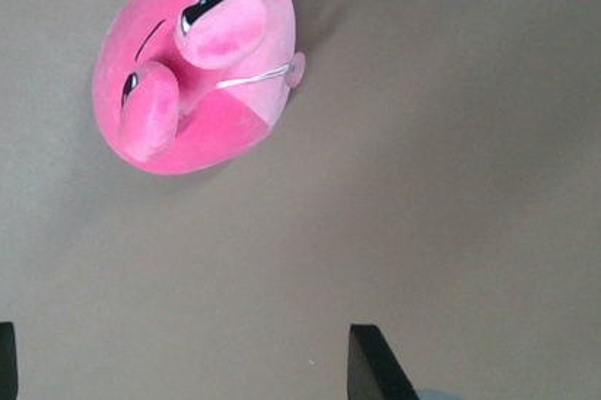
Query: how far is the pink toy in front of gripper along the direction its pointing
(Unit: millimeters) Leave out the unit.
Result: 206
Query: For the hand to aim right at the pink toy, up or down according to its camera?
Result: up
